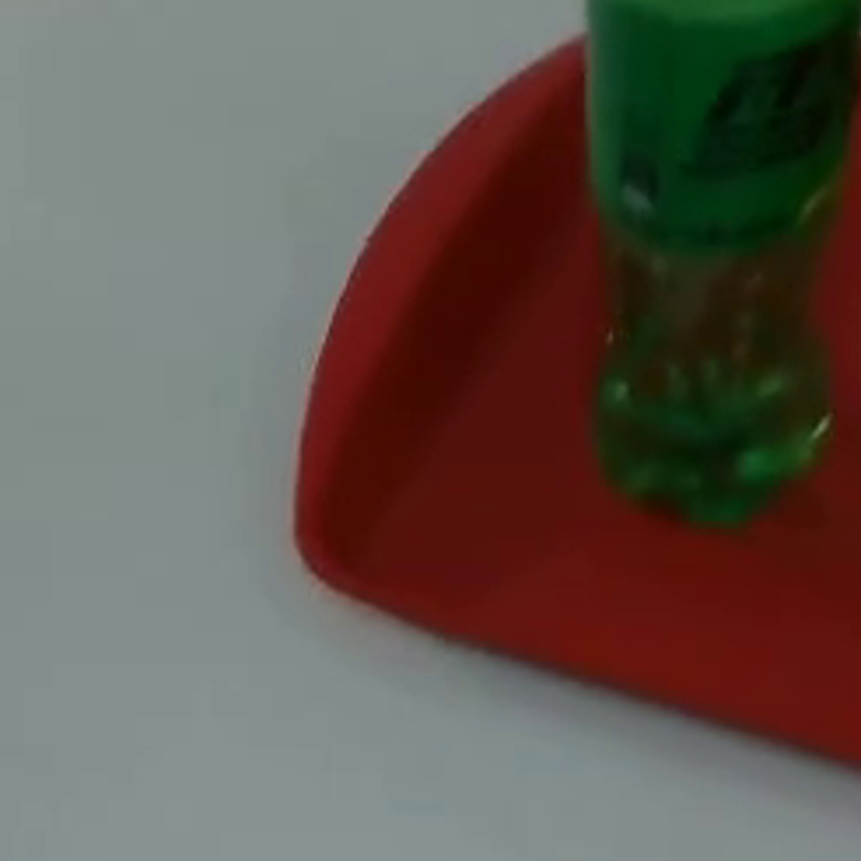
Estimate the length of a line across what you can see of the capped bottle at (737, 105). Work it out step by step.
Real span ≈ 5.6 cm
Endpoints: (589, 105), (855, 105)
Apparent span = 855 - 589 = 266 px
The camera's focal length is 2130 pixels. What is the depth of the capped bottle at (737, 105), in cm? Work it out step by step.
Distance = focal length × real span / apparent span = 2130 × 5.6 / 266 = 44.8 cm
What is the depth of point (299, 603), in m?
0.559
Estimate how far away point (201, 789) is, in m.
0.524
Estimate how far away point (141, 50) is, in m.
0.730
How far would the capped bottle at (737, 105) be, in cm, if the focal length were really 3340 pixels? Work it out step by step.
Distance = focal length × real span / apparent span = 3340 × 5.6 / 266 = 70.3 cm
